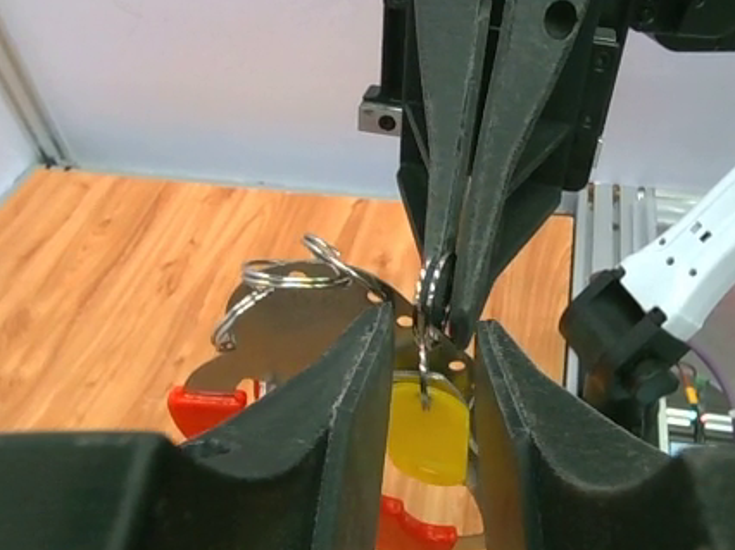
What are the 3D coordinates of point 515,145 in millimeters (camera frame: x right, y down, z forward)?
(35, -31, 158)

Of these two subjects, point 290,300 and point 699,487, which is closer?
point 699,487

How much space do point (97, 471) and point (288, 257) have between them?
0.74m

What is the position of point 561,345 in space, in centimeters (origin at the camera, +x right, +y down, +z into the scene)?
(19.0, 6.9, 64.8)

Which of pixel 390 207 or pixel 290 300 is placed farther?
pixel 390 207

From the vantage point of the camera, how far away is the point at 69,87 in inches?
35.24

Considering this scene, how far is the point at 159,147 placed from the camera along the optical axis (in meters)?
0.93

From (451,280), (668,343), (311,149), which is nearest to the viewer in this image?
(451,280)

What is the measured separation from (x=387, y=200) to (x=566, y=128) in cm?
70.8

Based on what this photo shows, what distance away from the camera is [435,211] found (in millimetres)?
160

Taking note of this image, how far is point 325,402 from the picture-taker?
93 millimetres

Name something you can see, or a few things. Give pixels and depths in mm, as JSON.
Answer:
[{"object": "yellow key", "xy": [428, 437], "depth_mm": 162}]

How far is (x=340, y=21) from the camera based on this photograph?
2.387 feet

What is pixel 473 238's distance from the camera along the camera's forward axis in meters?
0.16

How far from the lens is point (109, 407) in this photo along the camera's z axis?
0.66 meters

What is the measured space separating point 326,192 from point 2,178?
422 millimetres

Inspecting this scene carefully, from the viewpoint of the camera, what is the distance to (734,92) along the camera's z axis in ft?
2.21

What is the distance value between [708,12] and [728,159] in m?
0.55
